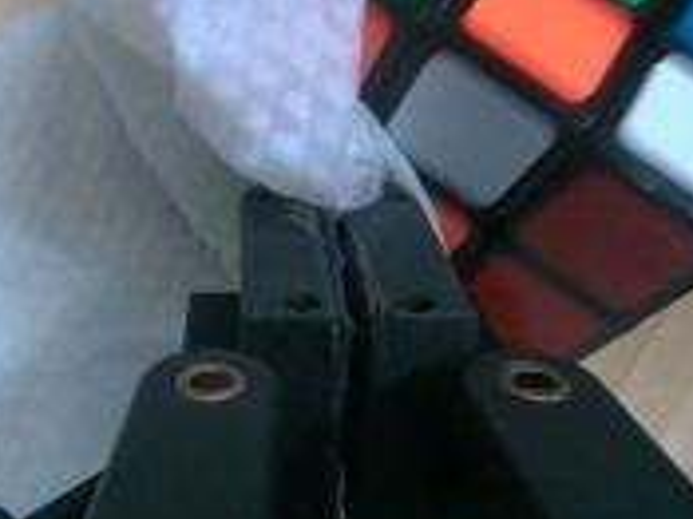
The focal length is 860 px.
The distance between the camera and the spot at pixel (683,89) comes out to 8.9 cm.
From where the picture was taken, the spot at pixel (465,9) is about 8.6 cm away.
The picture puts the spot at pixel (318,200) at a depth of 8.3 cm.
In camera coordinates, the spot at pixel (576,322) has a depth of 10.1 cm.
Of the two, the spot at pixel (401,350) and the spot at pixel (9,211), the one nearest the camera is the spot at pixel (401,350).
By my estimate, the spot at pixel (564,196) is 8.9 cm from the camera.
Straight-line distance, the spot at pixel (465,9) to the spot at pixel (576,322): 3.8 cm.
